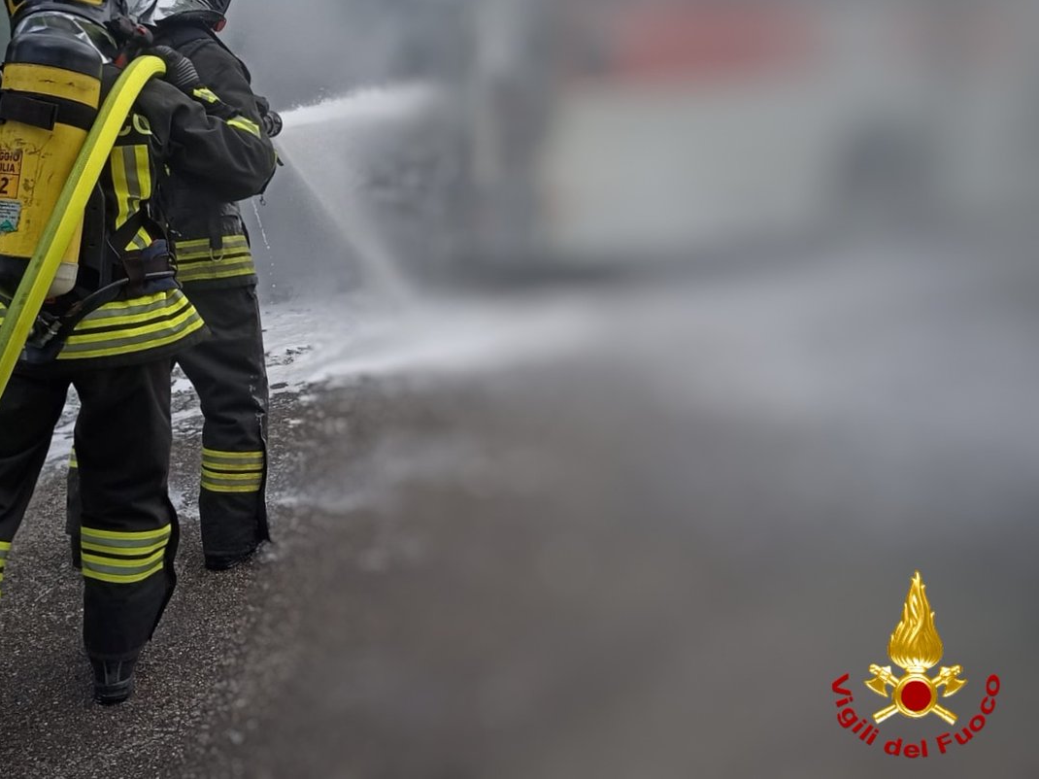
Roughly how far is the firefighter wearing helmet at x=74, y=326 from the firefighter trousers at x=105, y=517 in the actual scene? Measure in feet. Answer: 1.5 feet
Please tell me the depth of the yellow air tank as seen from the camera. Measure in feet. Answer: 9.3 feet
